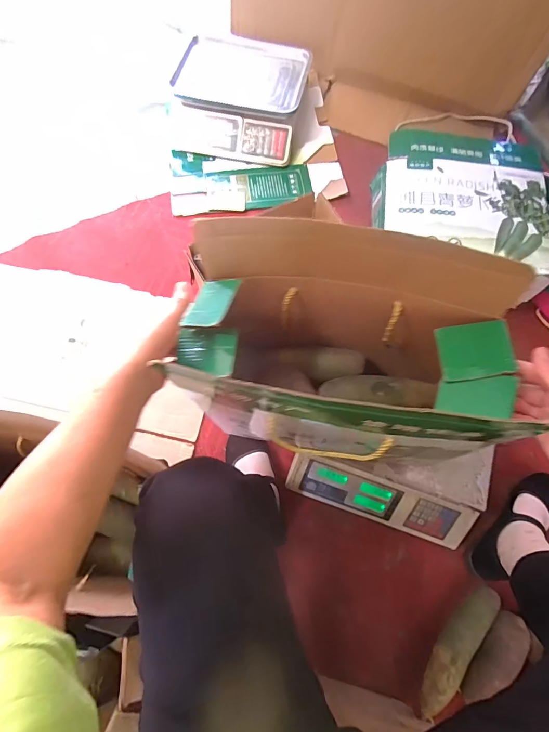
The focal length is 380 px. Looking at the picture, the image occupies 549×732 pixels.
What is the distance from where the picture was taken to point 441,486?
0.662 m

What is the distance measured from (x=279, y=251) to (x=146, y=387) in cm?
20.2

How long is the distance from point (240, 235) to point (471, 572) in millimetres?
712

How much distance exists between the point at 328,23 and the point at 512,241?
82.2 centimetres

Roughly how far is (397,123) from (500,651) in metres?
1.263

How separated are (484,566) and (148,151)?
50.48 inches

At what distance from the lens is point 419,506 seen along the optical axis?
684mm

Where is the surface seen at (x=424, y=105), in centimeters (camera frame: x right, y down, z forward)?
(43.4, -75.4, 109.6)

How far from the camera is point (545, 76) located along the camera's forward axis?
3.453ft

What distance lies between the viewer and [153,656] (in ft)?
1.047

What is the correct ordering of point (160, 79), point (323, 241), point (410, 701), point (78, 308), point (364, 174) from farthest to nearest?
point (160, 79) > point (364, 174) > point (78, 308) > point (410, 701) > point (323, 241)

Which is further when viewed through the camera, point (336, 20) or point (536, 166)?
point (336, 20)

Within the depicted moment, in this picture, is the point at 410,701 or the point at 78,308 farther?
the point at 78,308

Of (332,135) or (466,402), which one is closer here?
(466,402)

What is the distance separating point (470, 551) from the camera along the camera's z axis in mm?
698

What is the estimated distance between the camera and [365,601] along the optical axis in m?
0.693

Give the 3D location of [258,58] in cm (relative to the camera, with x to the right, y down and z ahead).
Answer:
(-4.5, -83.7, 103.0)

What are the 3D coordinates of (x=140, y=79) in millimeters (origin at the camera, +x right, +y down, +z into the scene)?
(-413, -883, 1168)

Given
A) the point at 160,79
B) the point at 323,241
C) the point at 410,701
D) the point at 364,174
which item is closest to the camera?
the point at 323,241

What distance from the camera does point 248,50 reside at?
40.83 inches

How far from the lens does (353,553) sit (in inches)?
28.14

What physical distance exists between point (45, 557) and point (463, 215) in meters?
0.899

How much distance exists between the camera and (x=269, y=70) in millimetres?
1024
